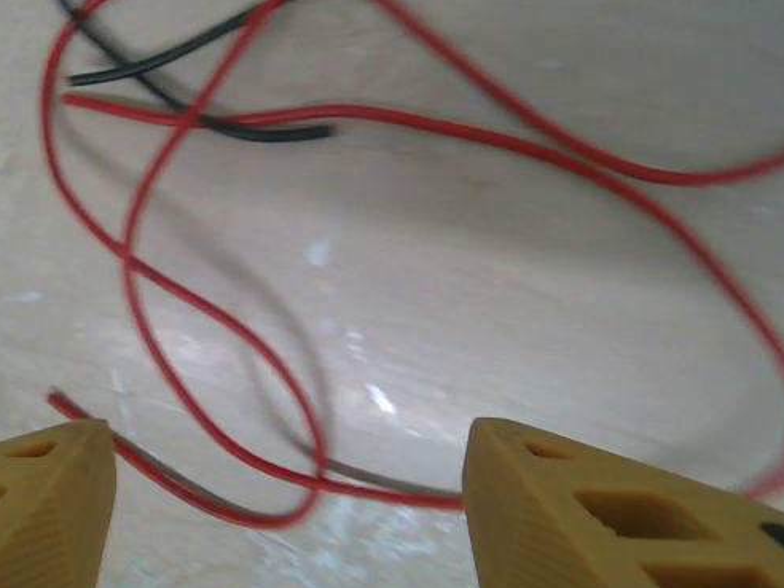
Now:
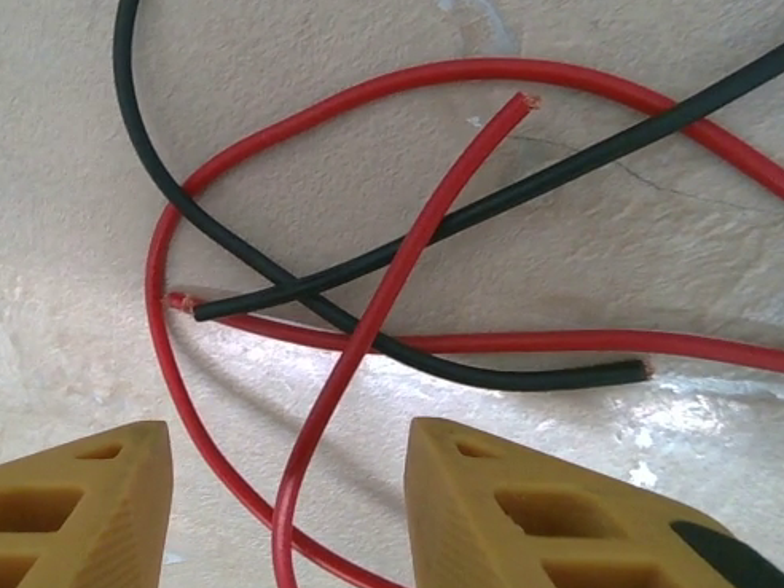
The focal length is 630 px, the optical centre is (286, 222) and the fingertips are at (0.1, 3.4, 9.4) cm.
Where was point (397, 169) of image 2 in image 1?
[201, 3]
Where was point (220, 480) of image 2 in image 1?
[78, 226]
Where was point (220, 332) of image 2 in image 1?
[91, 114]
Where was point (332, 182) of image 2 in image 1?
[164, 10]
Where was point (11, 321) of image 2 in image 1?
out of view
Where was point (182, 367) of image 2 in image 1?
[60, 140]
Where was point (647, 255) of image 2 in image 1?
[335, 59]
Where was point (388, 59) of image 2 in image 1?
out of view
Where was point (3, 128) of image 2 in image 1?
out of view
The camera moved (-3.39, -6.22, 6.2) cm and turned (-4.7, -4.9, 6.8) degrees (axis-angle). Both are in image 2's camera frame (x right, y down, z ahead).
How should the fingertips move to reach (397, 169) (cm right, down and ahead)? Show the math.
In image 1: (201, 3)
Lens distortion: small
Without the rotation = (201, 3) rotated by (4.7, 4.9, -6.8) degrees = (225, -45)
Disparity in y = -45 - 169 = -214 px
Pixels from centre = -45 - 222 = -267 px
Depth = (focal length · move down - pixels from centre · move ahead) / disparity = (630 · (-6.22) - (-267) · 6.2) / (-214) = (-3918.6 - (-1655.4)) / (-214) = -2263.2 / (-214) = 10.6 cm
Right of the camera = (x - centre x) · depth / focal length = (397 - 286) · 10.6 / 630 = 1.9 cm
Down from the camera = (y - centre y) · depth / focal length = (169 - 222) · 10.6 / 630 = -0.9 cm
From the fingertips = (right, down, depth) - fingertips = (1.9, -0.9, 10.6) - (0.1, 3.4, 9.4) = (1.8, -4.3, 1.2) cm
Between the fingers? no
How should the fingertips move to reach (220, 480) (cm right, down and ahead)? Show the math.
In image 1: (78, 226)
Lens distortion: small
Without the rotation = (78, 226) rotated by (4.7, 4.9, -6.8) degrees = (135, 196)
Disparity in y = 196 - 480 = -284 px
Pixels from centre = 196 - 222 = -26 px
Depth = (focal length · move down - pixels from centre · move ahead) / disparity = (630 · (-6.22) - (-26) · 6.2) / (-284) = (-3918.6 - (-161.2)) / (-284) = -3757.4 / (-284) = 13.2 cm
Right of the camera = (x - centre x) · depth / focal length = (220 - 286) · 13.2 / 630 = -1.4 cm
Down from the camera = (y - centre y) · depth / focal length = (480 - 222) · 13.2 / 630 = 5.4 cm
From the fingertips = (right, down, depth) - fingertips = (-1.4, 5.4, 13.2) - (0.1, 3.4, 9.4) = (-1.5, 2.0, 3.8) cm
Between the fingers? no
